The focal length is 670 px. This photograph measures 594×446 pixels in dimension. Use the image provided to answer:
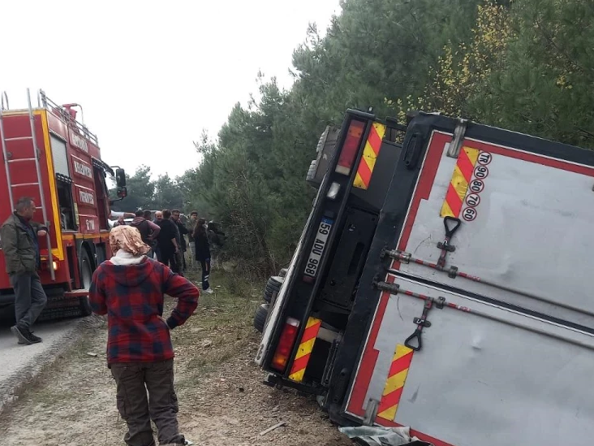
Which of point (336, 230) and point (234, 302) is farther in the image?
point (234, 302)

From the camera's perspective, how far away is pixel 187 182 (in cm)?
2677

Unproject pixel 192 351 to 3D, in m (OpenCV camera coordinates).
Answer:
(-1.24, 1.53, 7.93)

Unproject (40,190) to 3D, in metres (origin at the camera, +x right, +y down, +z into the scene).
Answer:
(-3.47, -0.43, 9.26)

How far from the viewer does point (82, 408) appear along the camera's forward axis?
575 centimetres

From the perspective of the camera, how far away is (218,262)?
18.5 m

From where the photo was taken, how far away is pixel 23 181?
924 centimetres

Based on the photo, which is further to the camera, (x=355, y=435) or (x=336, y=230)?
(x=336, y=230)

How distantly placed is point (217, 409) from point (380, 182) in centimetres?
230

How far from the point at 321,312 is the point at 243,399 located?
4.33ft

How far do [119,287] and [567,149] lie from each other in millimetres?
2662

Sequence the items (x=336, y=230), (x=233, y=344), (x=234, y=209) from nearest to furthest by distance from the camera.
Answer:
(x=336, y=230) → (x=233, y=344) → (x=234, y=209)

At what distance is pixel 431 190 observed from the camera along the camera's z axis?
159 inches

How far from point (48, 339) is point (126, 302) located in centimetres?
584

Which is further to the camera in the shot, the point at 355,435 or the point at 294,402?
the point at 294,402

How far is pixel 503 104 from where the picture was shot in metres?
6.94

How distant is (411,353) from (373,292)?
433 millimetres

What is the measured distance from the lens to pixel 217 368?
6.89 metres

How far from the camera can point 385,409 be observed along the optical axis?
12.9 feet

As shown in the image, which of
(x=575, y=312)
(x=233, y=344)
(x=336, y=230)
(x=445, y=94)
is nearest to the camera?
(x=575, y=312)

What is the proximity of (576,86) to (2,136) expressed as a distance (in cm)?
720

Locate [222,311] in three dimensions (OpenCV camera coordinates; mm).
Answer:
(-1193, 1430, 10774)

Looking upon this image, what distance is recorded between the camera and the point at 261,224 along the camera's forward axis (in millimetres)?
15905
